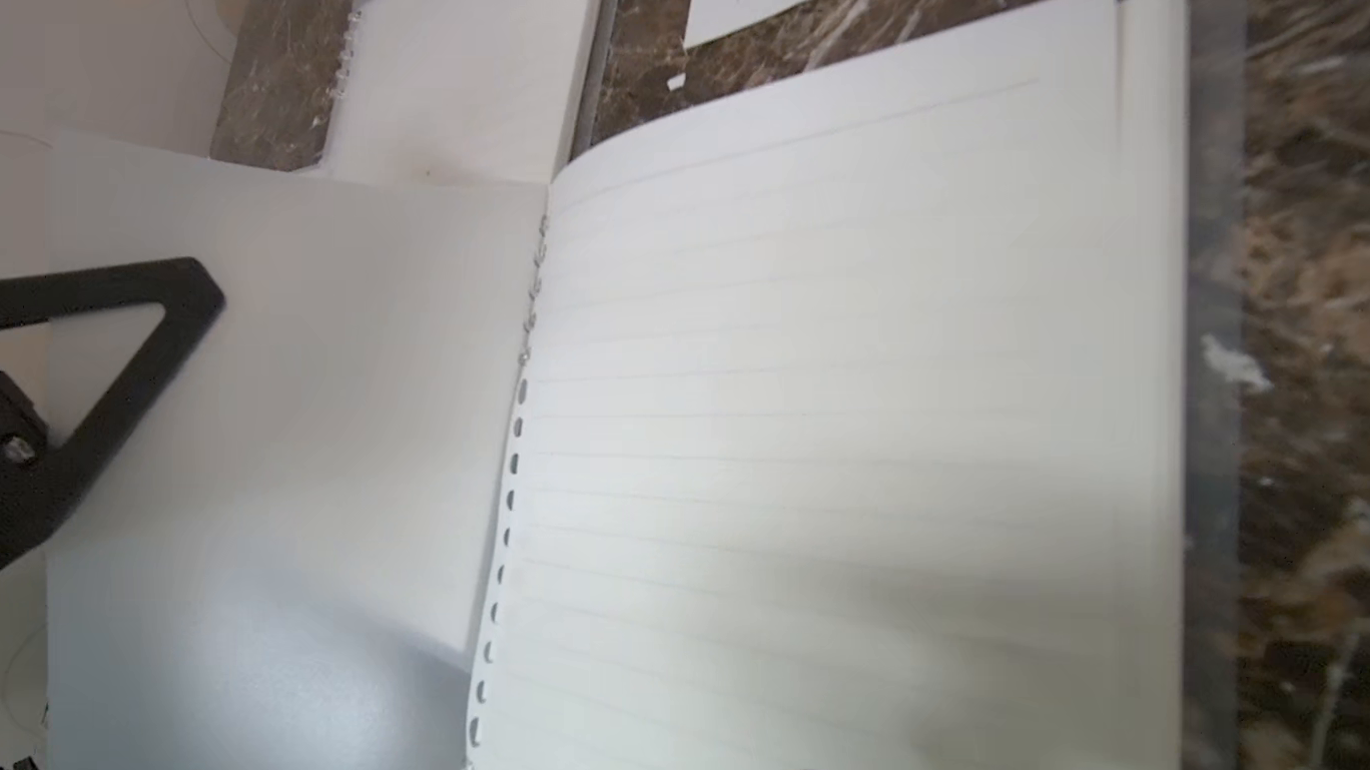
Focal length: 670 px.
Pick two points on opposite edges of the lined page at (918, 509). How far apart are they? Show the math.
Actual size ≈ 15.5 cm
Edge pixels: (502, 505), (1179, 513)
Size in pixels = √((1179 − 502)² + (513 − 505)²) = 677 px
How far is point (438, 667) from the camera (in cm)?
20.7
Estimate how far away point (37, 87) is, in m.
0.508
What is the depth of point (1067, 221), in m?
0.116
